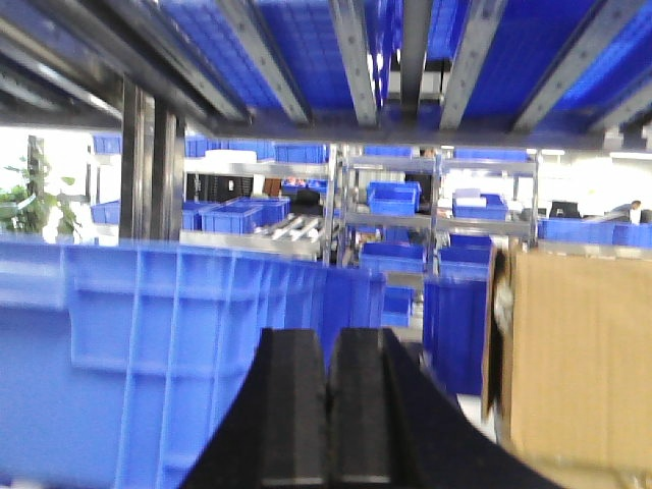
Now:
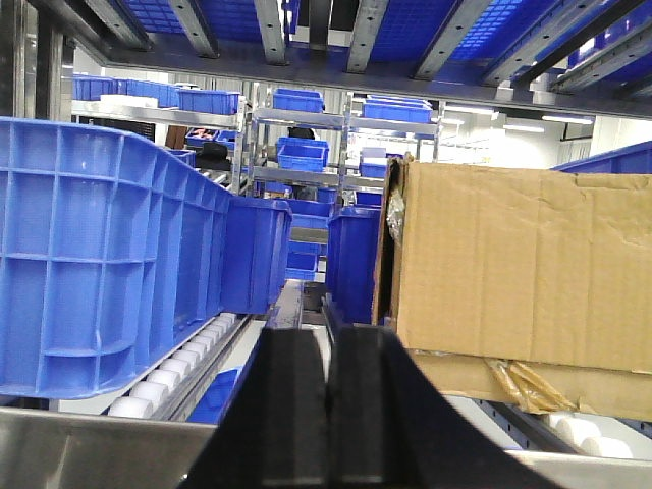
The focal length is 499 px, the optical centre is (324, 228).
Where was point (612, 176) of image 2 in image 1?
out of view
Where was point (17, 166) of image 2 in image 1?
[142, 289]
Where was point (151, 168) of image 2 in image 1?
[258, 276]
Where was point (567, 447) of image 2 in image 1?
out of view
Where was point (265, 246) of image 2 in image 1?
[362, 316]
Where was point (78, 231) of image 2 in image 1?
[195, 347]
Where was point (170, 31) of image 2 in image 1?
[269, 105]
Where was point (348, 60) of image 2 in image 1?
[441, 120]
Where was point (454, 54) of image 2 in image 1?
[554, 107]
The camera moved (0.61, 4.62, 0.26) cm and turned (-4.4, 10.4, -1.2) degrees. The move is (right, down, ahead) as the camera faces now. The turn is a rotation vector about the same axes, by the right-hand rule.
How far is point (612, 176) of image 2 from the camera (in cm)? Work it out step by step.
Same point in image 1: out of view, so can't triangulate
Depth by eye ≈ 41.0 cm
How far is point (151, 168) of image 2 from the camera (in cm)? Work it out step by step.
Same point in image 1: (258, 276)
Lens distortion: small
With the camera's turn undone = (258, 276) rotated by (4.4, -10.4, 1.2) degrees = (162, 236)
Parallax in y = 236 - 168 = 68 px
Pixels from centre = 236 - 228 = 8 px
Depth = (focal length · move down - pixels from centre · move ahead) / parallax = (499 · 4.62 - 8 · 0.26) / 68 = (2305.38 - 2.08) / 68 = 2303.3 / 68 = 33.9 cm
